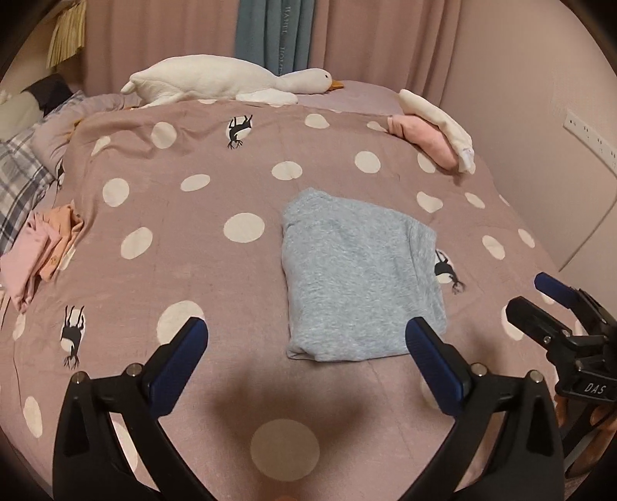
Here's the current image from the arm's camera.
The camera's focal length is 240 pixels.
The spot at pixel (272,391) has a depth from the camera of 21 cm.
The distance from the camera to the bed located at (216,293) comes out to 28 cm.
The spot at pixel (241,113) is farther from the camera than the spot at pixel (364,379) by 29 cm.
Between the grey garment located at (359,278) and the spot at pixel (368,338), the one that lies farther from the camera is the grey garment located at (359,278).
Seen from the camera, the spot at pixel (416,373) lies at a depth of 23 cm.
